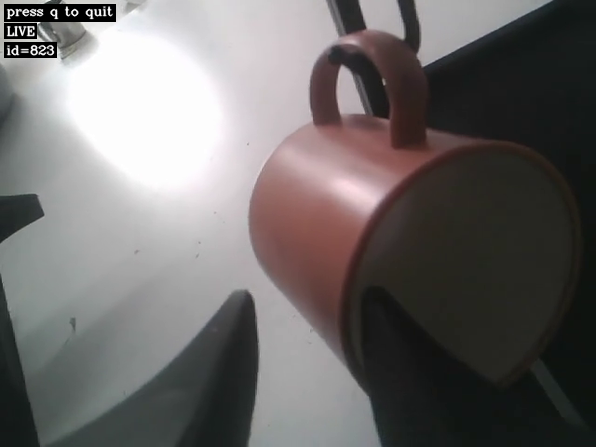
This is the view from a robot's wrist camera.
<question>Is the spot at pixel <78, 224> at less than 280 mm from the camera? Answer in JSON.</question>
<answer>{"result": false}</answer>
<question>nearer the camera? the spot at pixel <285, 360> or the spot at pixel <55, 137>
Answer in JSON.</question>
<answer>{"result": "spot at pixel <285, 360>"}</answer>
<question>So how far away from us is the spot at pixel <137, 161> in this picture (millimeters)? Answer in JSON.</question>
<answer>{"result_mm": 632}</answer>
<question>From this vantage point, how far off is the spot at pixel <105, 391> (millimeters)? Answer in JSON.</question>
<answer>{"result_mm": 420}</answer>
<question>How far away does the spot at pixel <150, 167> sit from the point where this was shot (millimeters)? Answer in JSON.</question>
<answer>{"result_mm": 613}</answer>
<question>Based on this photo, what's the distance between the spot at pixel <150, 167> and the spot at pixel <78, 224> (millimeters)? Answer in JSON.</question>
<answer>{"result_mm": 114}</answer>
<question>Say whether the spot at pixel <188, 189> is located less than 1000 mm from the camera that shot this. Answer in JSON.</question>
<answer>{"result": true}</answer>
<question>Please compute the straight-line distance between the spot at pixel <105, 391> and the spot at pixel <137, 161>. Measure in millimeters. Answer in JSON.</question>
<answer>{"result_mm": 315}</answer>
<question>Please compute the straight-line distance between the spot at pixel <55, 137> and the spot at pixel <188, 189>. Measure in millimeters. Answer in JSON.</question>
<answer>{"result_mm": 330}</answer>
